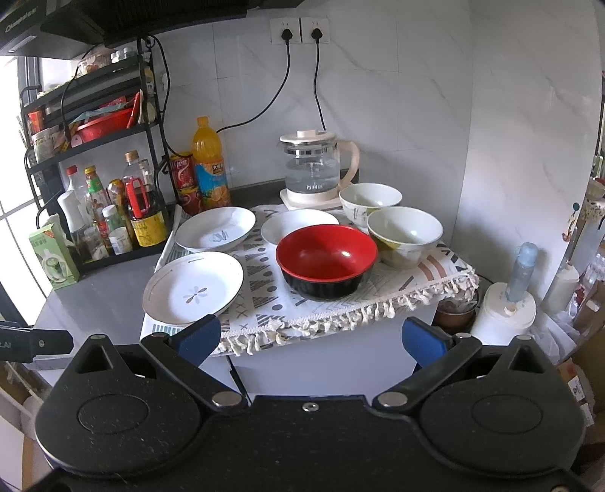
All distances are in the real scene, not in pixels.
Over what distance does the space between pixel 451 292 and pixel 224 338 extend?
43.9cm

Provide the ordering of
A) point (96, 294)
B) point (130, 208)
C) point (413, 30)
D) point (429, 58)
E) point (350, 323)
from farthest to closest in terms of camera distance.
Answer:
point (429, 58) > point (413, 30) > point (130, 208) > point (96, 294) > point (350, 323)

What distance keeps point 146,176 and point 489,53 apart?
1276 mm

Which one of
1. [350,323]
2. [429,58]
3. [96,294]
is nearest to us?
[350,323]

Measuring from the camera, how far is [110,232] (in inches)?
23.92

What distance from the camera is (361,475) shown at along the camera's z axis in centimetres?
3.6

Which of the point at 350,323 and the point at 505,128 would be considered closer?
the point at 350,323

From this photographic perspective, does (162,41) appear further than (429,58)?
No

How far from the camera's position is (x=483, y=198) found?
1.06 metres

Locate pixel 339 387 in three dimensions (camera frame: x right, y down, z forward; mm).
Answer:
(77, 360, 678)

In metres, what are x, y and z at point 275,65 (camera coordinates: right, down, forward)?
(-0.100, -0.538, 0.689)

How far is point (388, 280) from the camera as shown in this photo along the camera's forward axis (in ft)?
1.73

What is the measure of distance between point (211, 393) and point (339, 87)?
3.002 ft

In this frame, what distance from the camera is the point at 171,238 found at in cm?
62.6

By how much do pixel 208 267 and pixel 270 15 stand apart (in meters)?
0.72

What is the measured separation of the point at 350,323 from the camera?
1.539 feet

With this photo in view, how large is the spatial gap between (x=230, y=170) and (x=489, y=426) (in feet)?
2.88

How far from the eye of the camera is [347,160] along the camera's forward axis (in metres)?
0.91

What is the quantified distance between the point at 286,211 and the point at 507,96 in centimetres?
95.3

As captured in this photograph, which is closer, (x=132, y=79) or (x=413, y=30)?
(x=132, y=79)

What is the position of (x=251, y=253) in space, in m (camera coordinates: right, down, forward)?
(-0.130, 0.005, 0.617)

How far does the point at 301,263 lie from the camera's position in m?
0.52

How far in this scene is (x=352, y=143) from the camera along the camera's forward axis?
2.420ft
